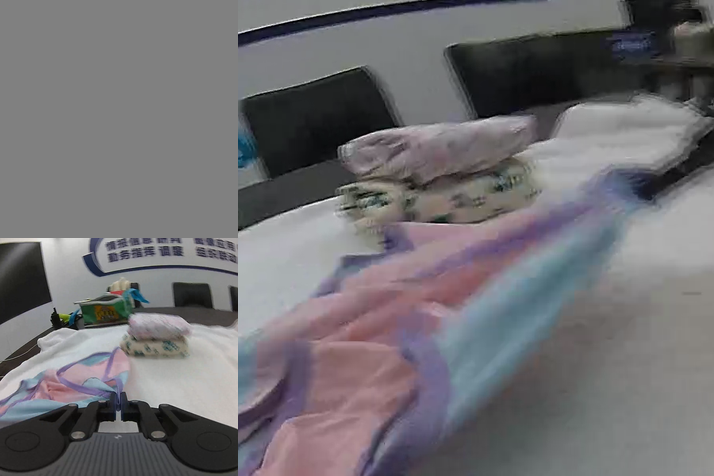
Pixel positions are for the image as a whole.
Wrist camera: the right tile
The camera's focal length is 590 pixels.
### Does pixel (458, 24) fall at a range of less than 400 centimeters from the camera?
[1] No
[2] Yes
[2] Yes

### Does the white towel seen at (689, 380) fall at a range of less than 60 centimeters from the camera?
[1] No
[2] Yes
[2] Yes

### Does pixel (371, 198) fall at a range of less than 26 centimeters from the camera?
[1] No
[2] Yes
[1] No

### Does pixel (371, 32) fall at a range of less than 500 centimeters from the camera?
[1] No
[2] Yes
[2] Yes

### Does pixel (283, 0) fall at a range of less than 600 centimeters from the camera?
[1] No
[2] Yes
[2] Yes

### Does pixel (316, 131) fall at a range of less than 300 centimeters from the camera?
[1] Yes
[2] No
[1] Yes

